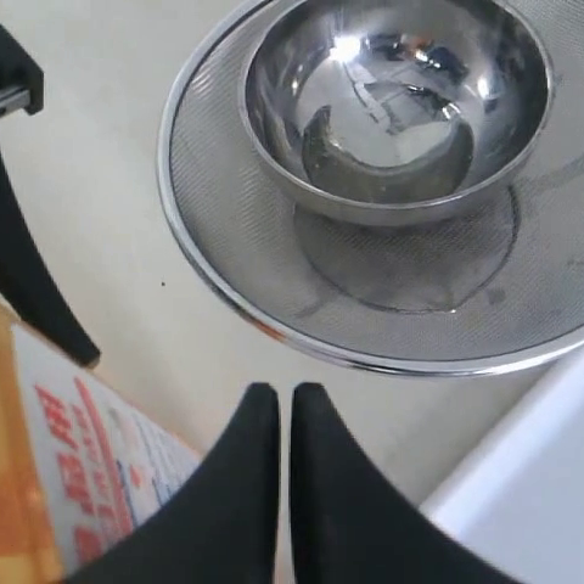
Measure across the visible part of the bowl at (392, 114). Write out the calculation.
Real size ~ 13.3 cm
Opposite edges: (240, 113), (548, 113)
Size in pixels = 548 - 240 = 308 px
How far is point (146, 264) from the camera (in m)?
0.31
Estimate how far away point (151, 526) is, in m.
0.07
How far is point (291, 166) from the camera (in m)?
0.28
